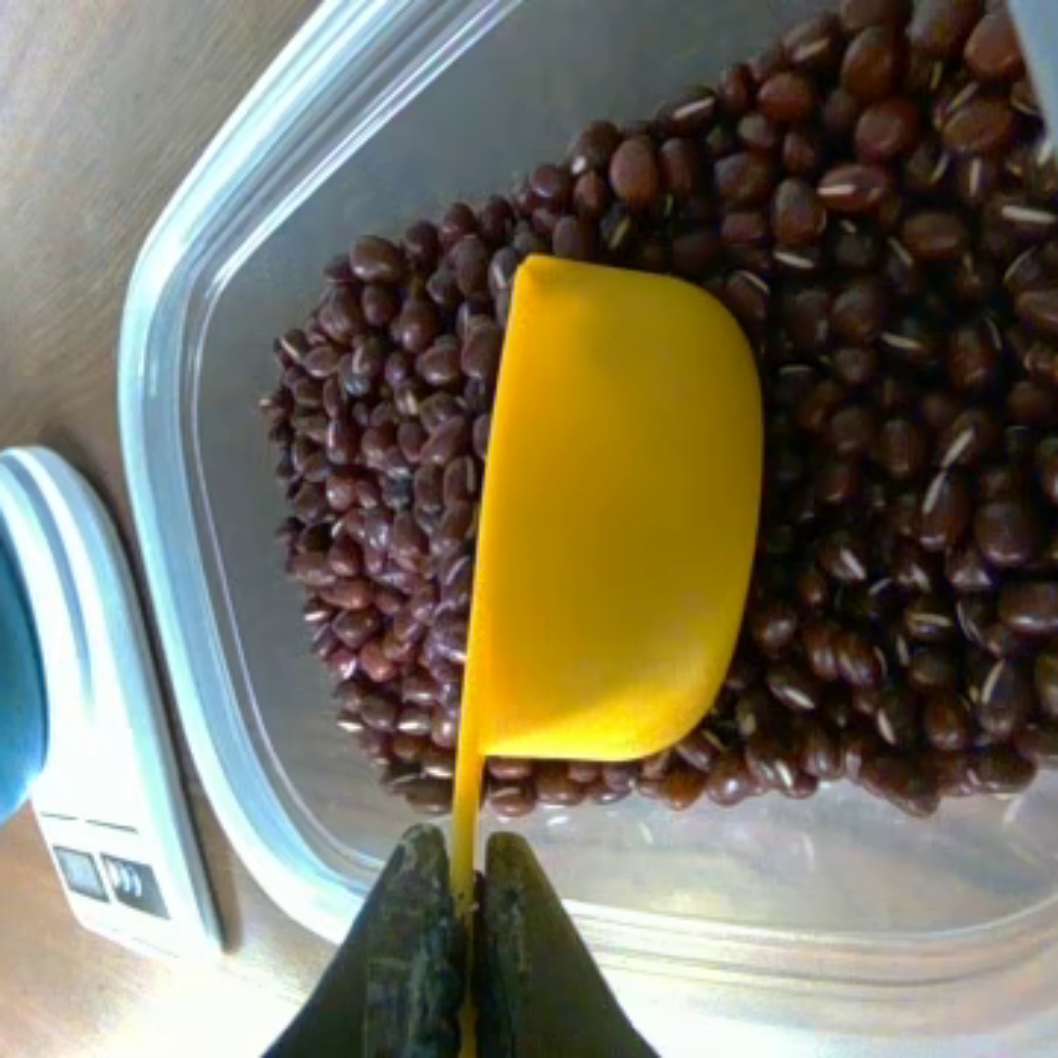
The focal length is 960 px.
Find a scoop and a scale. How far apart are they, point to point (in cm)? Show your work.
Scoop: pixel (618, 509), depth ≈ 10.4 cm
Scale: pixel (110, 789), depth ≈ 37.3 cm
Gap in the image plane ≈ 19.0 cm
Depth gap = 37.3 - 10.4 = 26.9 cm
Total distance = √(gap in the image plane² + depth gap²) = √(19.0² + 26.9²) = 32.9 cm
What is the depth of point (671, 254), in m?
0.124
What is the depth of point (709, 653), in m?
0.110
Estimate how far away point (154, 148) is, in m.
0.311
